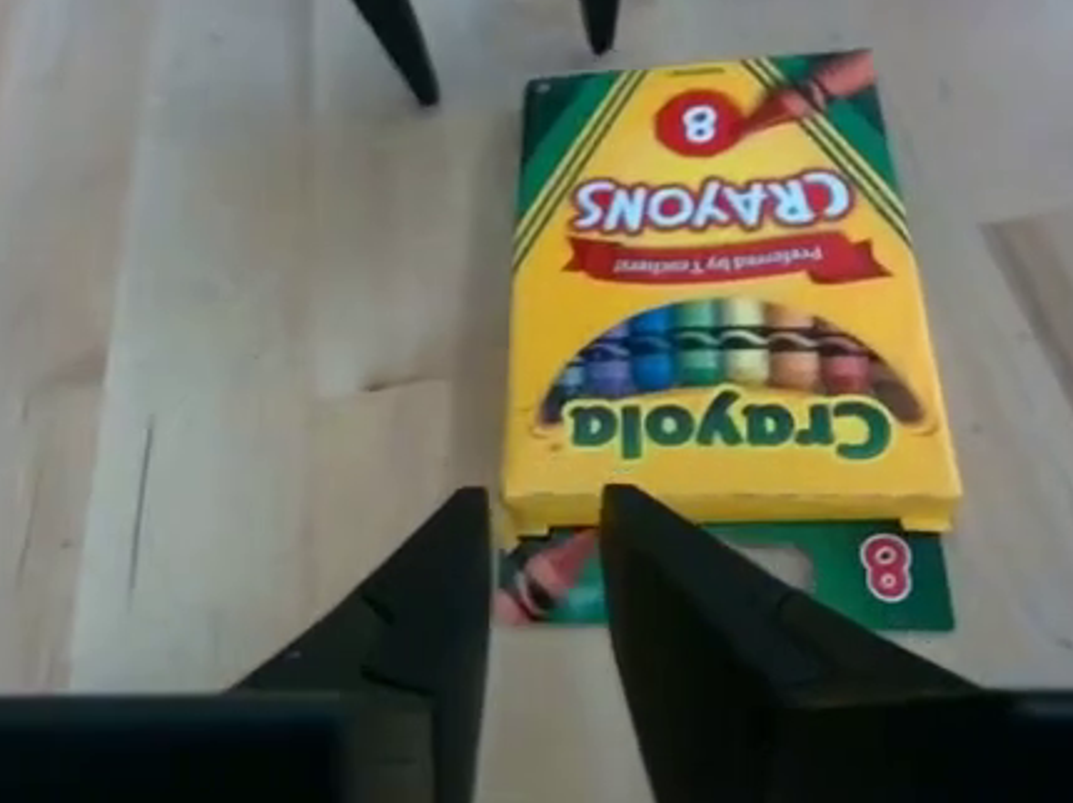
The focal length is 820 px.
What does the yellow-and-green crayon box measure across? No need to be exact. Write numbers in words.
Seven centimetres
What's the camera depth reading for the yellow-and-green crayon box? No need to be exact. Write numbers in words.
Thirteen centimetres
